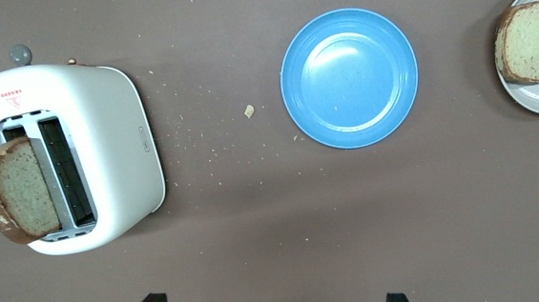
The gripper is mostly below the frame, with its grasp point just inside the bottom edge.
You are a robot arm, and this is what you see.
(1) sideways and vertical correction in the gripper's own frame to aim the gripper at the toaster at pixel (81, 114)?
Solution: 23.7 cm to the left, 9.2 cm up.
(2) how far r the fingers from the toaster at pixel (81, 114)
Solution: 36.0 cm.
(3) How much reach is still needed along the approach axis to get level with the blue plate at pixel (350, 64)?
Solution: 39.7 cm.
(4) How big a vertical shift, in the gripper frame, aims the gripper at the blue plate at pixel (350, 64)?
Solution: 17.1 cm up.
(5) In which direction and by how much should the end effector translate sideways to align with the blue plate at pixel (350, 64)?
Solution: 8.1 cm to the right.
